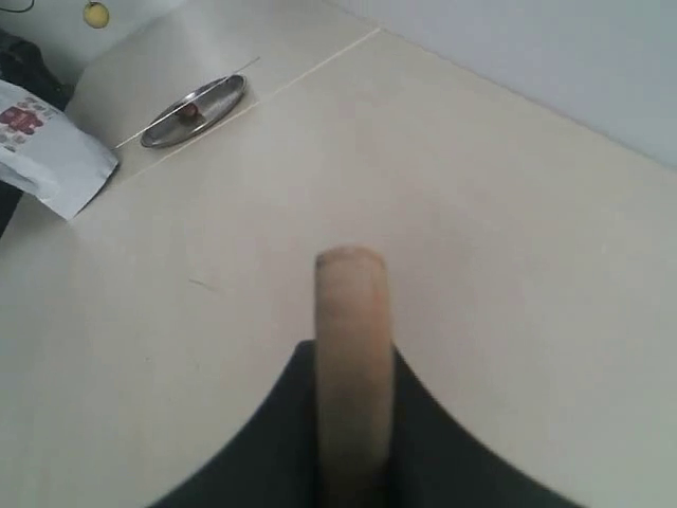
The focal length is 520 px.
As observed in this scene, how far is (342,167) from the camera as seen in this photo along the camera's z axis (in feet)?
1.81

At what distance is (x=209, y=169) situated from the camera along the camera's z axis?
2.310ft

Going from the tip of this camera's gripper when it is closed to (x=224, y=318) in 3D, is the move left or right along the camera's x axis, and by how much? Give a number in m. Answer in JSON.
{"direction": "left", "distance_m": 0.099}

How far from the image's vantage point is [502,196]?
1.345 ft

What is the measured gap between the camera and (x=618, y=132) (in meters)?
0.39

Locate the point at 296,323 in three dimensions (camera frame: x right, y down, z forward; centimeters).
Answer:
(-3.1, 7.0, 40.6)

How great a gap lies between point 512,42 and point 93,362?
0.48 metres

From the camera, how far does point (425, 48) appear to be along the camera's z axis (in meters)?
0.67

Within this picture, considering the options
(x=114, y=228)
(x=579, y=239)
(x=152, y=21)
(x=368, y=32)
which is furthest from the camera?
(x=152, y=21)

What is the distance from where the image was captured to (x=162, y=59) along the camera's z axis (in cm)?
136.4

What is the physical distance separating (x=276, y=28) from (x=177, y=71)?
0.873 ft

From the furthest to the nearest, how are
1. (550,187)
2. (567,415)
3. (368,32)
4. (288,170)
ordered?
1. (368,32)
2. (288,170)
3. (550,187)
4. (567,415)

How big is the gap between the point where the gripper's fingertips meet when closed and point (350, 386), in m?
0.04

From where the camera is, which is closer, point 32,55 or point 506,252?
point 506,252

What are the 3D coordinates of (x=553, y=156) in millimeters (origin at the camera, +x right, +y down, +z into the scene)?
(173, -62, 418)

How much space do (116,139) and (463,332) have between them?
87.1 centimetres

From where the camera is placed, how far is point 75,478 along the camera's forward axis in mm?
387

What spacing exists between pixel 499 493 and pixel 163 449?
0.36 meters

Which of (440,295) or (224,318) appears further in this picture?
(224,318)

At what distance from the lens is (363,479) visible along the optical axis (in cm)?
8.2

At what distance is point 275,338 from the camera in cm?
40.5

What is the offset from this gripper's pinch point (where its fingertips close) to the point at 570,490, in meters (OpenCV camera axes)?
(0.107, 0.085, 0.124)

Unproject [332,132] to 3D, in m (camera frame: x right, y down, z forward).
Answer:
(-0.005, -0.121, 0.622)

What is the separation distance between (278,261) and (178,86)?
2.464 feet

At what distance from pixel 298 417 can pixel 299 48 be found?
911mm

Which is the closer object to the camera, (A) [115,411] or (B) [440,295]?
(B) [440,295]

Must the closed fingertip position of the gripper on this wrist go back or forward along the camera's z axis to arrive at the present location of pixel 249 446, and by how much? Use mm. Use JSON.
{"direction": "back", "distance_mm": 44}
